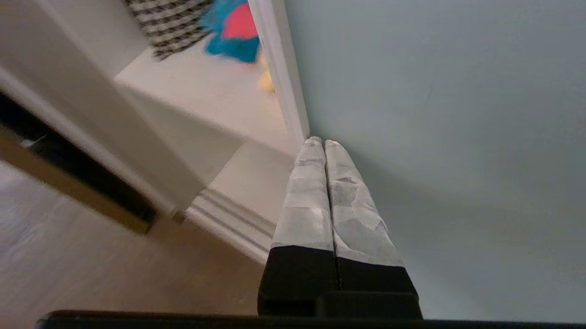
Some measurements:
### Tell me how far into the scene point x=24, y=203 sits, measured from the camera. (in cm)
115.6 centimeters from the camera.

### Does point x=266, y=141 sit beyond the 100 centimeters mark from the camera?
Nope.

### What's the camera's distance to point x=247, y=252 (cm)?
Somewhere near 85.8 centimeters.

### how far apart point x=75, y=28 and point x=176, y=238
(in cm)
approx 67.8 centimeters

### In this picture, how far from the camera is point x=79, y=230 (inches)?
About 41.1 inches.

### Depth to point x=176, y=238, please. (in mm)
About 972 millimeters from the camera.

